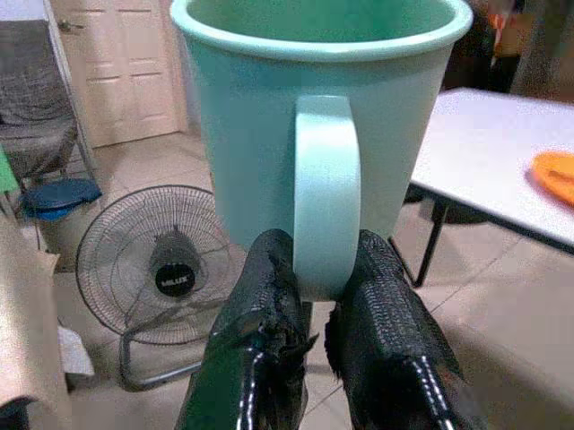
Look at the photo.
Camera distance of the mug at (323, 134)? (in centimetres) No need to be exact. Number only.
7

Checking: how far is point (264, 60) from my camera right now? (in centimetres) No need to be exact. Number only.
8

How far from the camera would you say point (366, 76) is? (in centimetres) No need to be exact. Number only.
8

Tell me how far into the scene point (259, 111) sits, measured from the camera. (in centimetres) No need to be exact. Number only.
9

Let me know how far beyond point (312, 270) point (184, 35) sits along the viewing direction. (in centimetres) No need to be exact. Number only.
2

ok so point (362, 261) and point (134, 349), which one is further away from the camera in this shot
point (134, 349)

